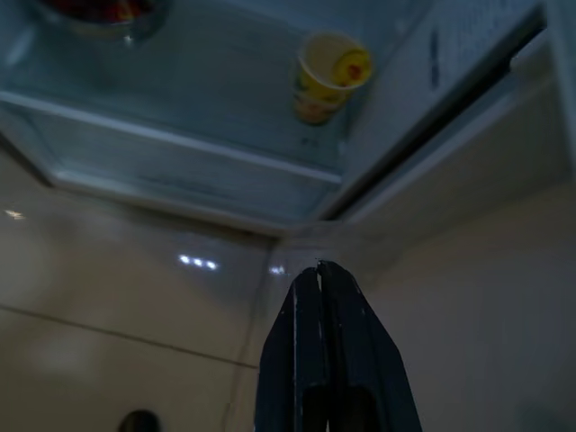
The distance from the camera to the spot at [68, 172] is 0.633m.
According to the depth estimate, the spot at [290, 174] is 0.494m from the camera.
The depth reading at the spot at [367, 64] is 0.389m.
